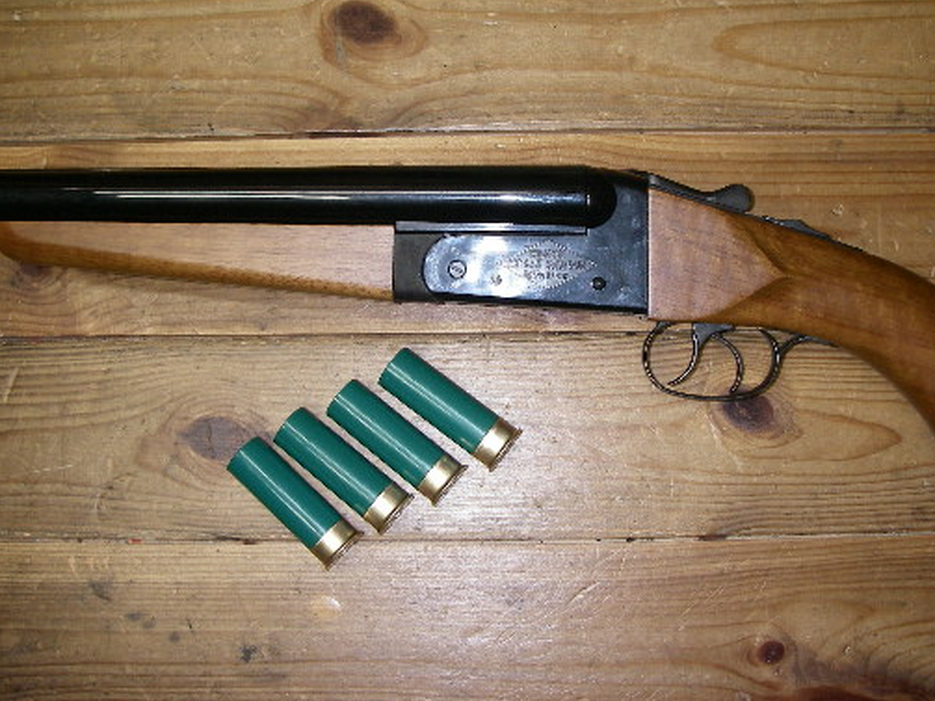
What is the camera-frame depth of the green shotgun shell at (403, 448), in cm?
58.7
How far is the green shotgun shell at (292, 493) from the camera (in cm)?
58.5
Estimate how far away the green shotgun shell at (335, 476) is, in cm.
58.6
